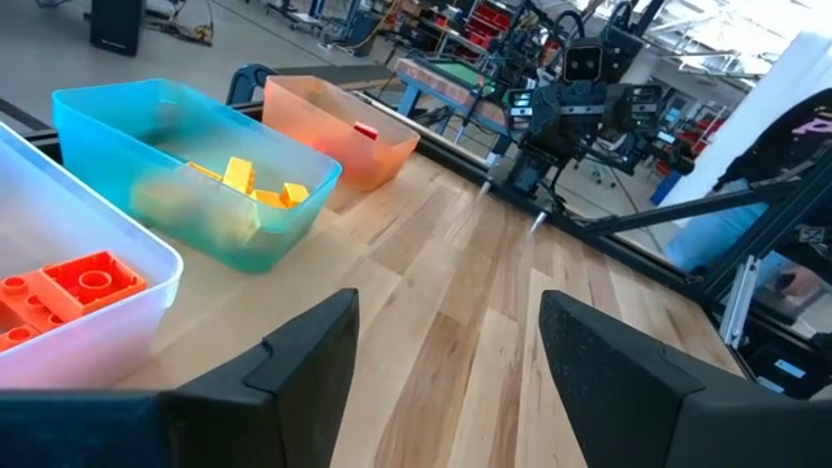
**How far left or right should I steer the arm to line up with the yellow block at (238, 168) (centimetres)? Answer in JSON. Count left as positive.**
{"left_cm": 16.7}

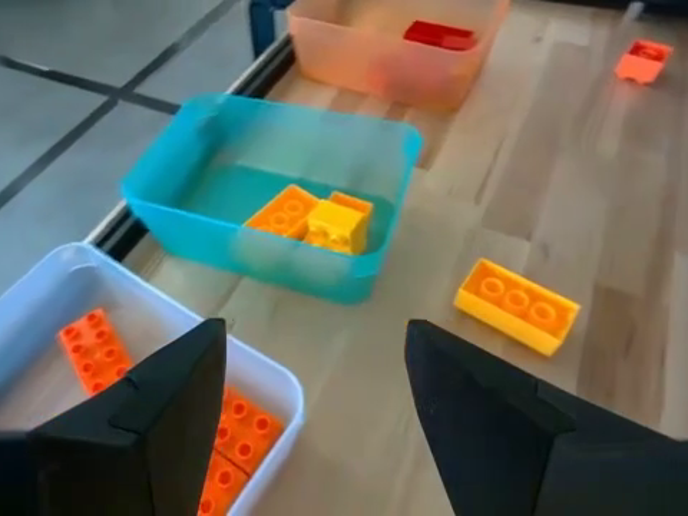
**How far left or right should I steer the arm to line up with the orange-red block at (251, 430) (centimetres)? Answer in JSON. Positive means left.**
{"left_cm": 2.7}

